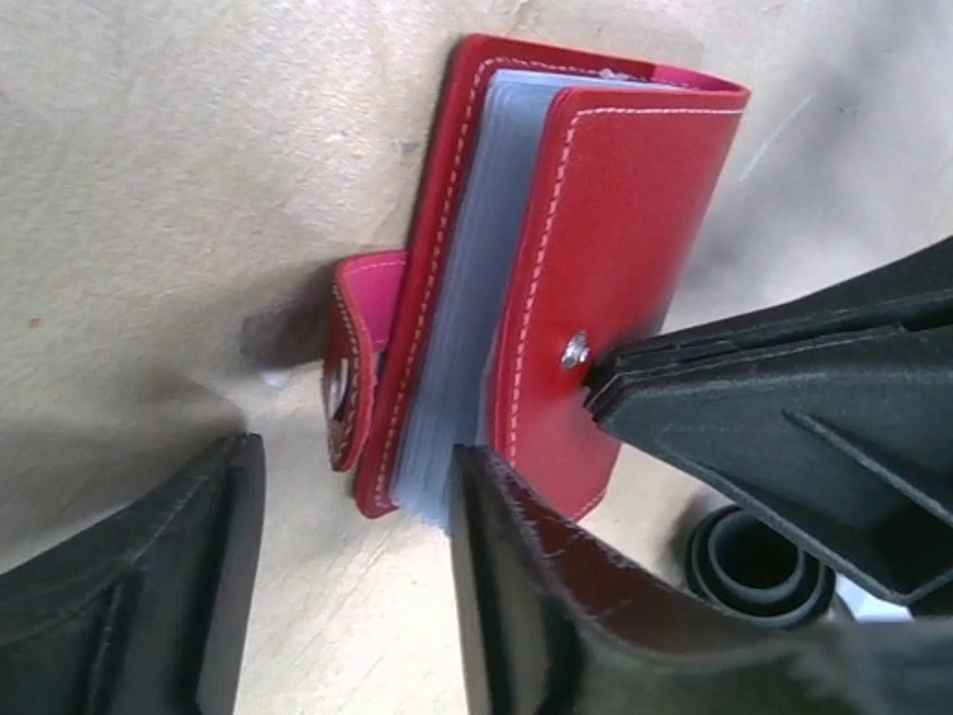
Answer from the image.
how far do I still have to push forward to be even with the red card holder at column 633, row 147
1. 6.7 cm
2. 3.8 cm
2.
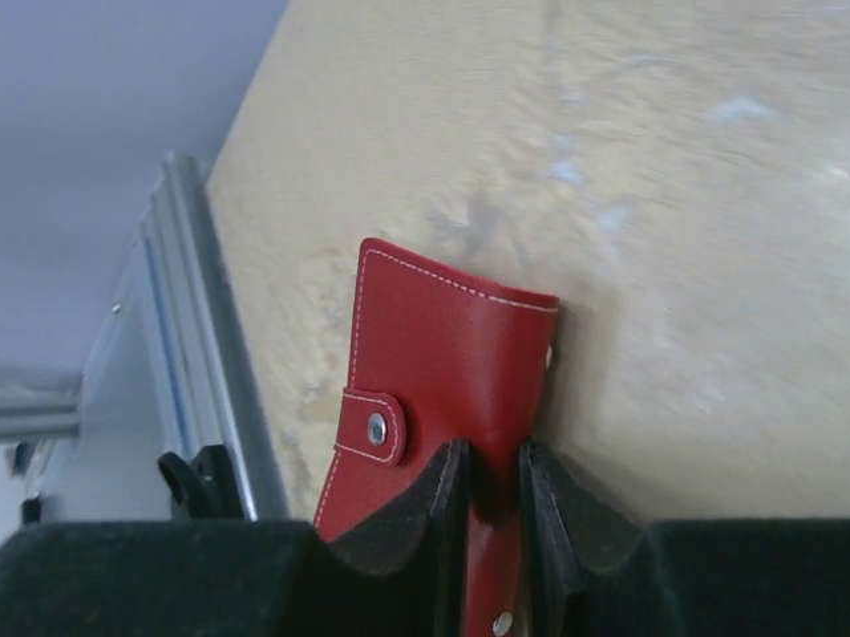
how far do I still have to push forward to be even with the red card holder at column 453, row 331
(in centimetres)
1.9 cm
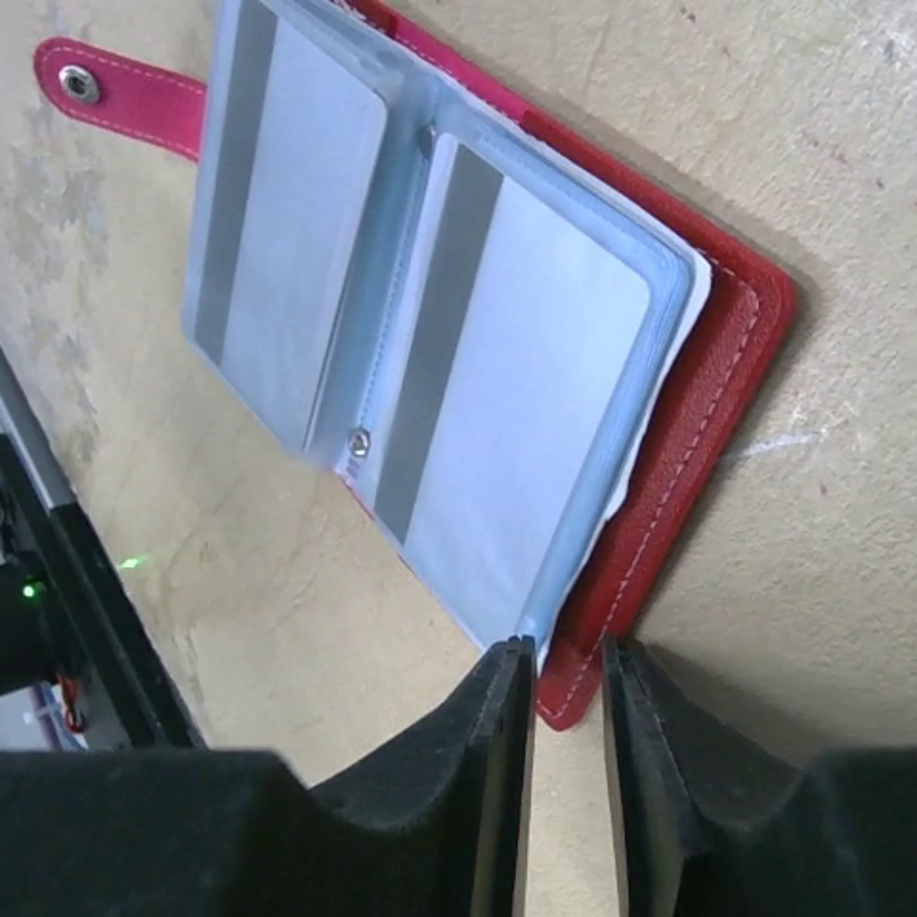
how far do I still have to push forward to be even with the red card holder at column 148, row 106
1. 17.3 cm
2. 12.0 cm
2.
